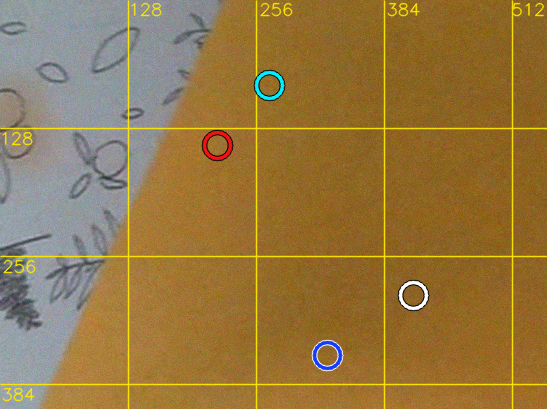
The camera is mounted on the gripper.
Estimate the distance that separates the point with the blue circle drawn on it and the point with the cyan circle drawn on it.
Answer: 45 mm
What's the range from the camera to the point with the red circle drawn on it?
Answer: 135 mm
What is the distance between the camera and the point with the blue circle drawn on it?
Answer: 124 mm
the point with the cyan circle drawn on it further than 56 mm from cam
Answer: Yes
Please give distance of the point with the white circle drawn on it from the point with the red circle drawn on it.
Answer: 42 mm
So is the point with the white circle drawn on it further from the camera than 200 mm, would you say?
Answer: No
